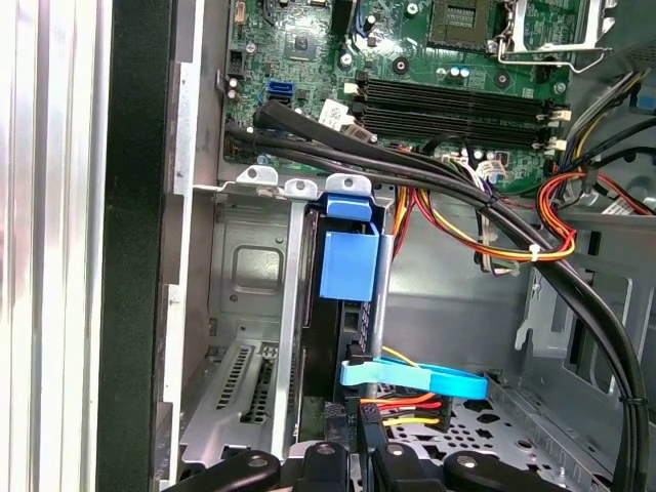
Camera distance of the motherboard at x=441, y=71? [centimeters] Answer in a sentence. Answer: The motherboard at x=441, y=71 lies at roughly 29 cm from the camera.
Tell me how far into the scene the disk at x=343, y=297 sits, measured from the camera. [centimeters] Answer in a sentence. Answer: The camera is separated from the disk at x=343, y=297 by 16 cm.
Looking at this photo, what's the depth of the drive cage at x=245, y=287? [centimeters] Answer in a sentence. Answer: The depth of the drive cage at x=245, y=287 is 31 cm.
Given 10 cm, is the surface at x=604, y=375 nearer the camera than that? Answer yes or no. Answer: No
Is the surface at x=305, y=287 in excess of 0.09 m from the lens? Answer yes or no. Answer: Yes
